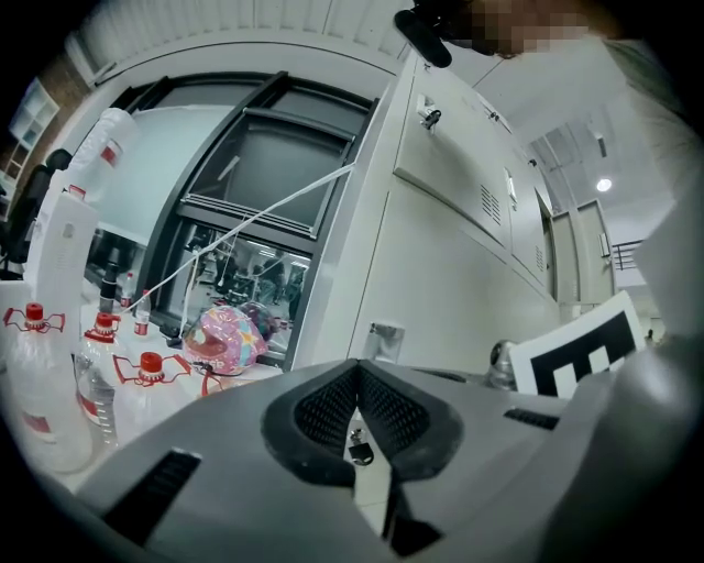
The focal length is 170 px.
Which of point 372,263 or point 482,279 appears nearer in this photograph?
point 372,263

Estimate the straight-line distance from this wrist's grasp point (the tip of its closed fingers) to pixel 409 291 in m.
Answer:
0.092

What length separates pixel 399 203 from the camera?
178 mm

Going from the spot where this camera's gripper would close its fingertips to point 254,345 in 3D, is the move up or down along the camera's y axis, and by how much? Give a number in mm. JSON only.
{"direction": "down", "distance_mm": 209}

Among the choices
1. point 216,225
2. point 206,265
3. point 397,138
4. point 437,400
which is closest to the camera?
point 437,400

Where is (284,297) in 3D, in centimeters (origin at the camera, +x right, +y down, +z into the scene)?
(-41.9, 9.7, 94.0)

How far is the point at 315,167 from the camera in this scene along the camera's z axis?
951mm

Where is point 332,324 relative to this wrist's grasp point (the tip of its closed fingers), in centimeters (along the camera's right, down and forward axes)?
(-2.8, -1.4, 3.6)

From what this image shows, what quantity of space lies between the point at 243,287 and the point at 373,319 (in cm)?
98.4

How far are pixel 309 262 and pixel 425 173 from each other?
81.8cm

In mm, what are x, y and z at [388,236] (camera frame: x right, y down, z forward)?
(36, -47, 170)

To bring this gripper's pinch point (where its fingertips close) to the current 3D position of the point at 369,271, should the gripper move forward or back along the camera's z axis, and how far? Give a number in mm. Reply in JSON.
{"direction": "forward", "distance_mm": 51}

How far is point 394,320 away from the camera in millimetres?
166

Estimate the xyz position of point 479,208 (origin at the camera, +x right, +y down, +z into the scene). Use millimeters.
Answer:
(206, -121, 224)

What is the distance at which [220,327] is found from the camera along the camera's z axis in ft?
1.688

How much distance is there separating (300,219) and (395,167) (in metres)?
0.829

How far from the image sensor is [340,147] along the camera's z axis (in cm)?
99.1

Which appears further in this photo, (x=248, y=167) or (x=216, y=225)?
(x=248, y=167)

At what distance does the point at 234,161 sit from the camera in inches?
33.09

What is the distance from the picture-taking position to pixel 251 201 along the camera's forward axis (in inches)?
34.16

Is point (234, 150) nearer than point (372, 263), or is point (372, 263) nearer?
point (372, 263)

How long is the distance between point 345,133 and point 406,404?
137.3 cm

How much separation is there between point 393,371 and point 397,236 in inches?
5.23

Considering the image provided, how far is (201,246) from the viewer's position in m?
0.722

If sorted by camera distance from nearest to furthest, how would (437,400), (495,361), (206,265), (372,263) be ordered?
1. (437,400)
2. (495,361)
3. (372,263)
4. (206,265)

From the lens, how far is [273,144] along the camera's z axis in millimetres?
884

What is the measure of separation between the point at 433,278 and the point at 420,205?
93 millimetres
